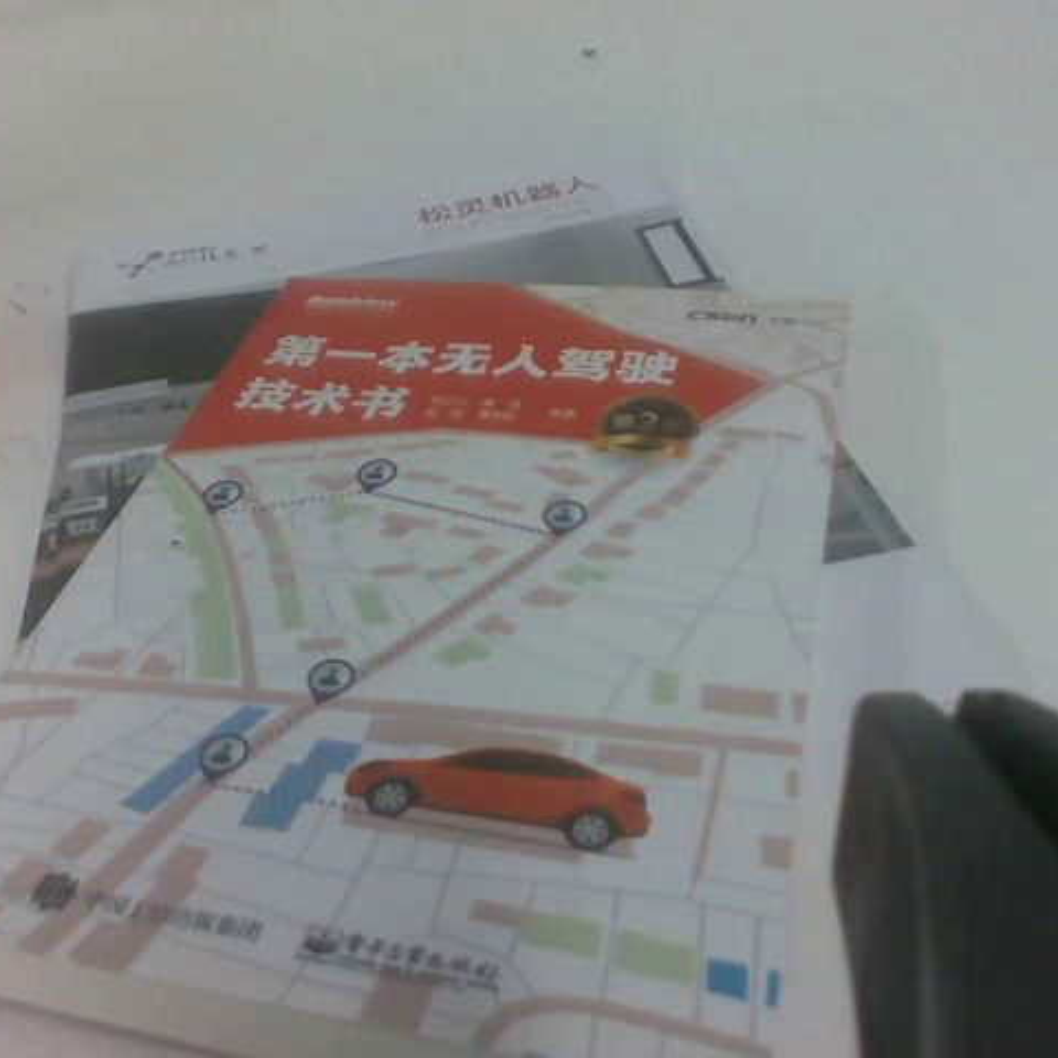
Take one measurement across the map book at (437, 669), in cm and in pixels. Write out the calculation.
Real span ≈ 17.7 cm
Opposite edges: (33, 634), (810, 702)
Span in pixels = √((810 − 33)² + (702 − 634)²) = 780 px
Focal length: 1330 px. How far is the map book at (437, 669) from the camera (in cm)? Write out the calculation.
Depth = focal length × real span / span in pixels = 1330 × 17.7 / 780 = 30.2 cm
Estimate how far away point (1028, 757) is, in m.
0.099
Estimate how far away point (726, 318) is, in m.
0.397
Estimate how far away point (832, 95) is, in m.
0.524
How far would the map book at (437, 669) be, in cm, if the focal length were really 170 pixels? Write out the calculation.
Depth = focal length × real span / span in pixels = 170 × 17.7 / 780 = 3.9 cm
